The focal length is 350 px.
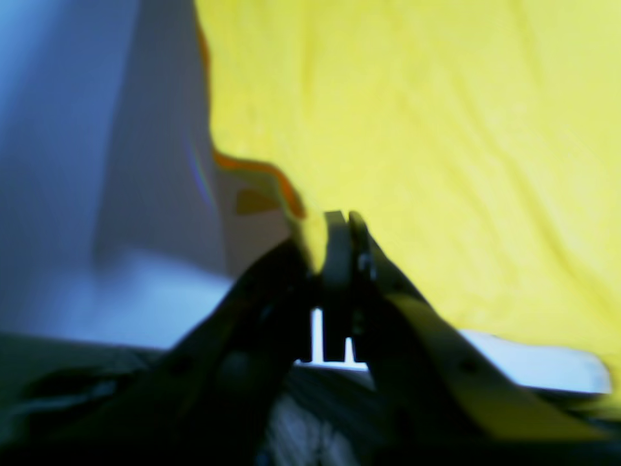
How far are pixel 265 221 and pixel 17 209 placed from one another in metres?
0.100

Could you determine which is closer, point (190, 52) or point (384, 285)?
point (384, 285)

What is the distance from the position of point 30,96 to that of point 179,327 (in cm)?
11.4

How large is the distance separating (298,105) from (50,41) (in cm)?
11.0

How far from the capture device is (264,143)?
182 mm

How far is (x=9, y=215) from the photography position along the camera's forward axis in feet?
0.465

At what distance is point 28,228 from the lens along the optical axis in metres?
0.143

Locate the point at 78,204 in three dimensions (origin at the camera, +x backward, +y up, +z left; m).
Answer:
(-0.151, 0.012, 0.096)

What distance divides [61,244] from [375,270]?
0.132m

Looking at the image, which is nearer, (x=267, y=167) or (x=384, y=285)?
(x=384, y=285)

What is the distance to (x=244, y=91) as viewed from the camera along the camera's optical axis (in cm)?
18.2

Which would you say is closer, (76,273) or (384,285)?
(384,285)

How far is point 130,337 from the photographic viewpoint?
15.1cm

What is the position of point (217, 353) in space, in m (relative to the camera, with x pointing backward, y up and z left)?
(-0.063, -0.021, 0.017)

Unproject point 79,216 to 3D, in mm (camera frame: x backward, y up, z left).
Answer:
(-150, 7, 96)

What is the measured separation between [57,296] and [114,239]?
0.030 m

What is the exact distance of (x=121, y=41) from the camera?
164mm

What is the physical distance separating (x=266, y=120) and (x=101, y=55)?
0.252 ft

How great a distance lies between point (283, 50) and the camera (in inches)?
7.39

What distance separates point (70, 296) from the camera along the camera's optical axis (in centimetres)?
14.6

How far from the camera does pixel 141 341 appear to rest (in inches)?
6.01
